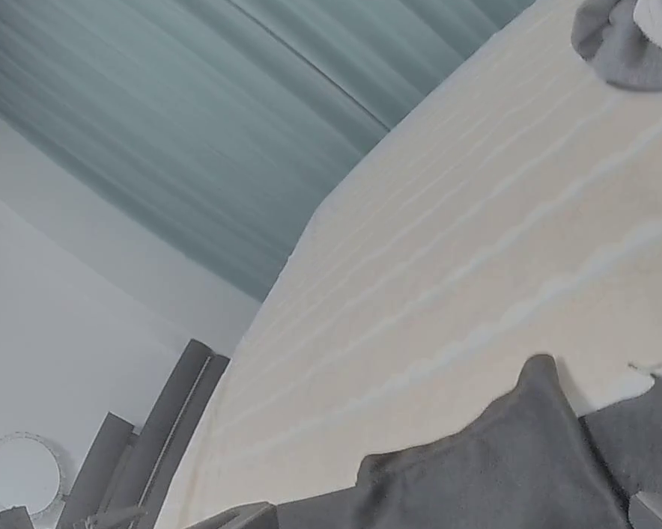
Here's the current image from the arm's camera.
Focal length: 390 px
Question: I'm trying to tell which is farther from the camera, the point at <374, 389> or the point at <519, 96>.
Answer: The point at <519, 96>

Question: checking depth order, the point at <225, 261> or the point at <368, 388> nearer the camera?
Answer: The point at <368, 388>

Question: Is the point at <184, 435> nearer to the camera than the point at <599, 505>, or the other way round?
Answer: The point at <599, 505>

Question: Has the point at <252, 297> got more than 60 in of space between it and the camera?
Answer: Yep

